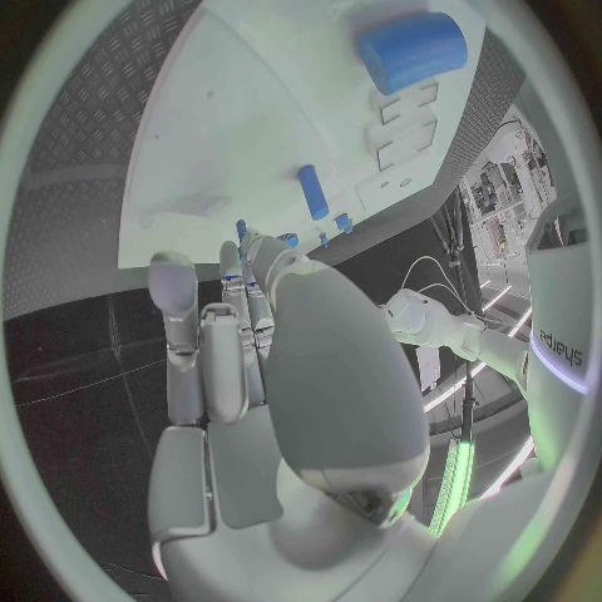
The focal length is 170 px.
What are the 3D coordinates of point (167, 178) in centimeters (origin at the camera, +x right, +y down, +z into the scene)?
(-9.4, -7.2, 9.1)

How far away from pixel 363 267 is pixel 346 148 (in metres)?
0.672

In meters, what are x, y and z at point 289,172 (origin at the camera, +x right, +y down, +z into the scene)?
(-0.006, -0.099, 0.146)

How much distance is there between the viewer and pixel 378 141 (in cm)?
11.6

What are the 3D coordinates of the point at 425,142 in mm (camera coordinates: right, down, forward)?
(133, -129, 113)

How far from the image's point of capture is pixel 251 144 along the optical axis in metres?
0.103

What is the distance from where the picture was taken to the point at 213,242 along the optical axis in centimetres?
20.5

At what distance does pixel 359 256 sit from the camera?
75.0cm

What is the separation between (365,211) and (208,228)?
10.83 inches

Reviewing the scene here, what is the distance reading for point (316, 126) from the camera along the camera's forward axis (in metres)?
0.105

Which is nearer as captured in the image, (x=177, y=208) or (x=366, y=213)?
(x=177, y=208)

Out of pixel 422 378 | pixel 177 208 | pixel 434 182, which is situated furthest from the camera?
pixel 422 378

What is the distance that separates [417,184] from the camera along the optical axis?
243 mm

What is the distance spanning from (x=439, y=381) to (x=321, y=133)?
5.083ft

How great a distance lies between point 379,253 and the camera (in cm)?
71.3

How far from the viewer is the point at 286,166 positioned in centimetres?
13.7

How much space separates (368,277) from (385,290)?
0.098m

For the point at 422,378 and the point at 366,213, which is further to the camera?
the point at 422,378

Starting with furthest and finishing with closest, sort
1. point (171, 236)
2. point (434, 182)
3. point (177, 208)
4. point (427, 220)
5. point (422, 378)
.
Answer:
point (422, 378) → point (427, 220) → point (434, 182) → point (171, 236) → point (177, 208)

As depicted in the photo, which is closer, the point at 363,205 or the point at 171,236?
the point at 171,236

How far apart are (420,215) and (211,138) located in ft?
2.103

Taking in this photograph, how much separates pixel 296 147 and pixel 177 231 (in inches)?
5.38

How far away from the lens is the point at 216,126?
0.078 m
